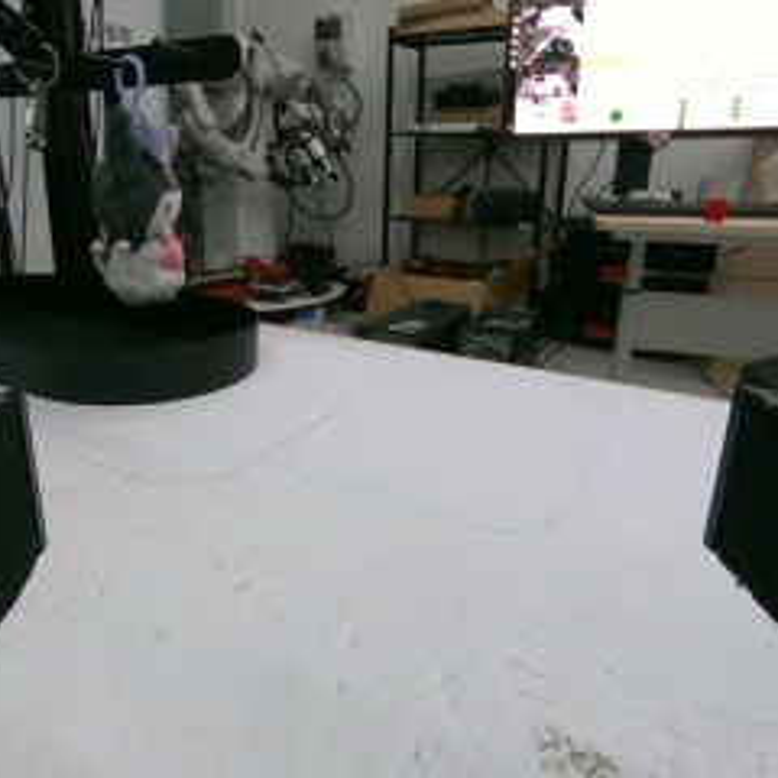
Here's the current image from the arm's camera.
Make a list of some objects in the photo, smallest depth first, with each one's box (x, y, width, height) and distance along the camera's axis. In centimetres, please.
gray plush toy: [91, 58, 94, 247], 45.5 cm
cardboard box: [366, 246, 185, 72], 250.8 cm
cardboard box: [428, 104, 78, 29], 290.3 cm
cardboard box: [402, 194, 55, 26], 309.9 cm

